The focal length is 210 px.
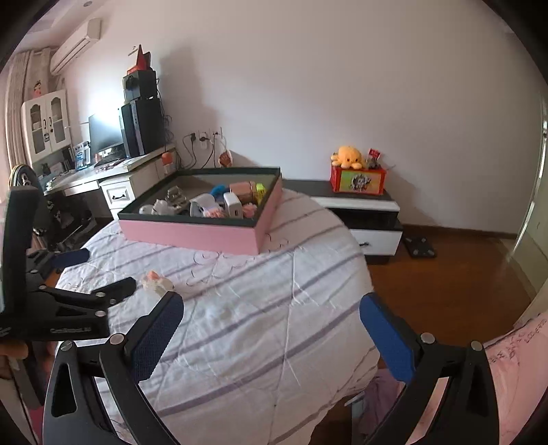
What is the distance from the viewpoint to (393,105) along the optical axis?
1.017 m

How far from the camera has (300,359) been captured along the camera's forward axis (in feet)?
0.561

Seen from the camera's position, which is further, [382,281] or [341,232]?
[382,281]

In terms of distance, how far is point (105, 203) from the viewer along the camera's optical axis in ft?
5.823

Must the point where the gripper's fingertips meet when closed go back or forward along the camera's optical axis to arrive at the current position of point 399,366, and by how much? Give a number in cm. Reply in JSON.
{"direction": "back", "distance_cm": 7.0}

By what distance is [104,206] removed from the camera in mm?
1796

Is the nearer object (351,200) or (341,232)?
(341,232)

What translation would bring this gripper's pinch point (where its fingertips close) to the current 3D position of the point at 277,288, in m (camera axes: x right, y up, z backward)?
(0.009, -0.028, -0.120)

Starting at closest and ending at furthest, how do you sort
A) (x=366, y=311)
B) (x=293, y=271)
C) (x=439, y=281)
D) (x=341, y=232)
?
1. (x=366, y=311)
2. (x=293, y=271)
3. (x=341, y=232)
4. (x=439, y=281)

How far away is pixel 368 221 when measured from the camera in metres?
1.140

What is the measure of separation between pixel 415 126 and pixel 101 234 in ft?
5.640

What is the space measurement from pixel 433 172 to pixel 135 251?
1792mm

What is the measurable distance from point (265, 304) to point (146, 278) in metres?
0.155

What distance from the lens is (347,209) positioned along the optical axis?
3.593ft

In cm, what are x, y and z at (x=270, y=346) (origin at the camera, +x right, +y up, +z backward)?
(0.0, -10.9, -18.5)

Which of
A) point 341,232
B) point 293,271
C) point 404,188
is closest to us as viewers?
point 293,271

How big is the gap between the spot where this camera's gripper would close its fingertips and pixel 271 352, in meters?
0.091

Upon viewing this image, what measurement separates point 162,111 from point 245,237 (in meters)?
1.481

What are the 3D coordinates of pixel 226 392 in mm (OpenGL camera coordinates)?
(-38, -138, -144)

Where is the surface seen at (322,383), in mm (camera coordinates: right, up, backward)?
(47, -133, -149)

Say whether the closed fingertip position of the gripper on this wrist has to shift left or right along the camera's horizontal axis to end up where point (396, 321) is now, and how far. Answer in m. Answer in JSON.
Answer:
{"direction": "right", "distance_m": 0.053}

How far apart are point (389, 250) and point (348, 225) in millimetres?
348

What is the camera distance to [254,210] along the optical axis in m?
0.379

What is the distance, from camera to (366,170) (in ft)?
3.637

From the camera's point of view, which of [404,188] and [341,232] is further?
[404,188]

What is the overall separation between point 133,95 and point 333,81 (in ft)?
4.121

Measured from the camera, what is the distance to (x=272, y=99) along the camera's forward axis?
3.735 feet
